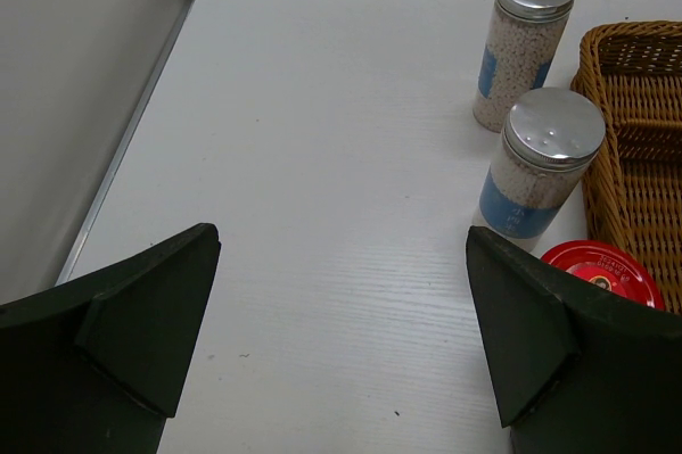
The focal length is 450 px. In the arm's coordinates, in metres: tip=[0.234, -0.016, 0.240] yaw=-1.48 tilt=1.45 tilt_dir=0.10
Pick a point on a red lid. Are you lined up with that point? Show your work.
Red lid: at (598, 263)
Spot straight below the gripper: (365, 367)
Gap right in the image ≈ 0.130 m
Gap up in the image ≈ 0.027 m
Image right, in the arm's axes = (cos(yaw), sin(yaw)) = (cos(-1.48), sin(-1.48)) = (0.091, -0.996)
Image up, in the arm's axes = (-sin(yaw), cos(yaw)) = (0.996, 0.091)
Move = gap right * image right + gap up * image up = 0.130 * (0.091, -0.996) + 0.027 * (0.996, 0.091) = (0.039, -0.127) m
New position = tip + move = (0.234, -0.016) + (0.039, -0.127) = (0.273, -0.143) m
Distance to move = sqrt(0.039^2 + (-0.127)^2) = 0.133 m
Lined up (within 0.02 m)? 0.133 >= 0.02, so no
